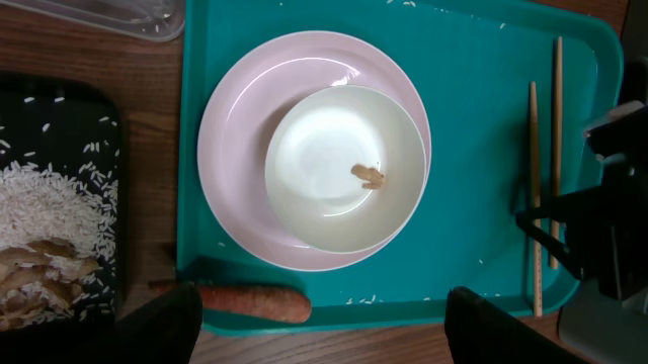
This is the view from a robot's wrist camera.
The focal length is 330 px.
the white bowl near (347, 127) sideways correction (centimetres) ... right 1.9
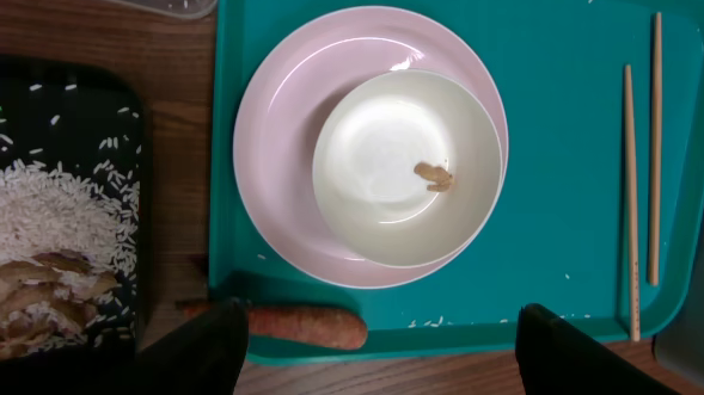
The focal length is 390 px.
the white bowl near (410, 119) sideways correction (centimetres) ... right 1.9
